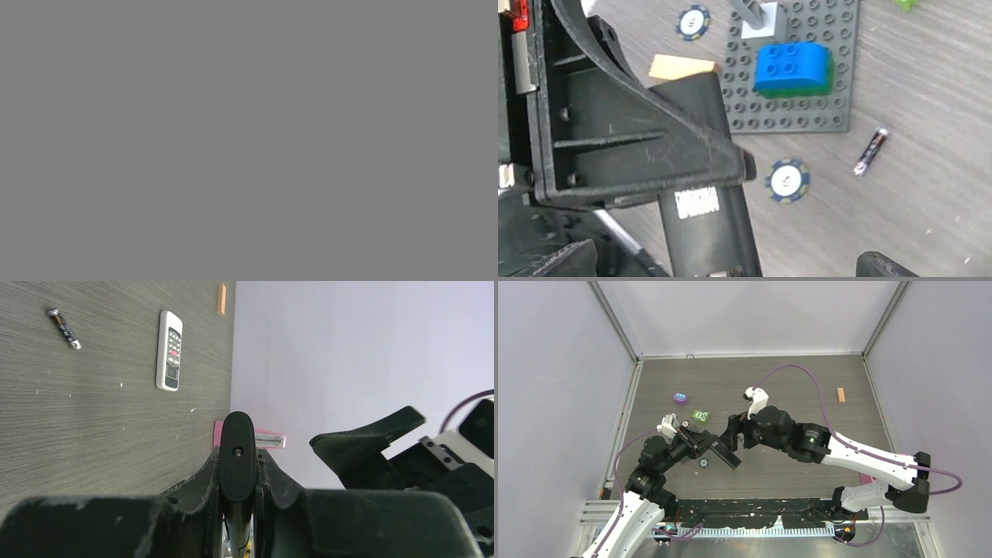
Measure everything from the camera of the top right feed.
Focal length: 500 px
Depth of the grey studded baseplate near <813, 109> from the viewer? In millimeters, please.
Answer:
438 mm from the camera.
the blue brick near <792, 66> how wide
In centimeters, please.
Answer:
The blue brick near <792, 66>: about 3.7 cm.
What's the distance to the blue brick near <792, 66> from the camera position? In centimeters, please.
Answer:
Roughly 40.6 cm from the viewpoint.
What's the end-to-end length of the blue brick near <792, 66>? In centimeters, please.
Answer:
Maybe 6.0 cm.
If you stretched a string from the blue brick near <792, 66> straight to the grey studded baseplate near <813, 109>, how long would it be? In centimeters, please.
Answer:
4.8 cm or so.
